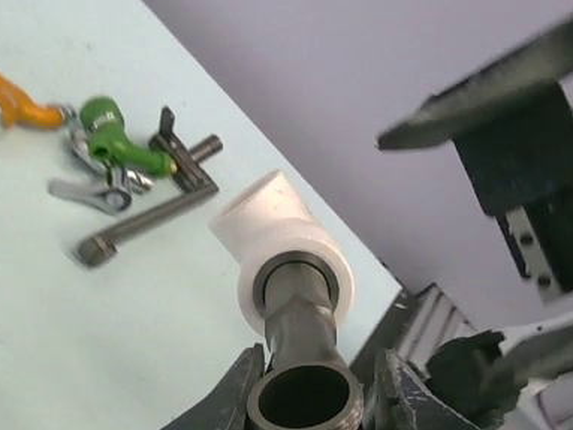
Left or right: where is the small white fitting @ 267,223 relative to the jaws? left
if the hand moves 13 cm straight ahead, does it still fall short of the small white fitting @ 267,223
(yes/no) no
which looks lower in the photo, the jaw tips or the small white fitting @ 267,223 the jaw tips
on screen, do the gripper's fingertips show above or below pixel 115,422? above
